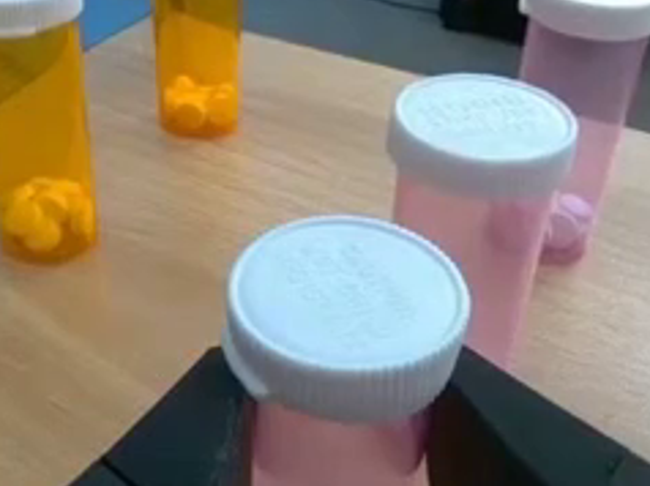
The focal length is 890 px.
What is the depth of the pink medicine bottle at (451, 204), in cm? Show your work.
True size ≈ 2.3 cm
Opposite edges: (397, 188), (545, 234)
Size in the image = √((545 − 397)² + (234 − 188)²) = 155 px
Distance from the camera = focal length × true size / size in the image = 890 × 2.3 / 155 = 13.2 cm
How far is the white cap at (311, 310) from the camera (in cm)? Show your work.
True size ≈ 2.4 cm
Opposite edges: (226, 294), (459, 340)
Size in the image = √((459 − 226)² + (340 − 294)²) = 237 px
Distance from the camera = focal length × true size / size in the image = 890 × 2.4 / 237 = 9.0 cm
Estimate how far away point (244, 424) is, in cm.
8.7
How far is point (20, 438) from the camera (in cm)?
15.6
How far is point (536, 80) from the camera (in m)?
0.184
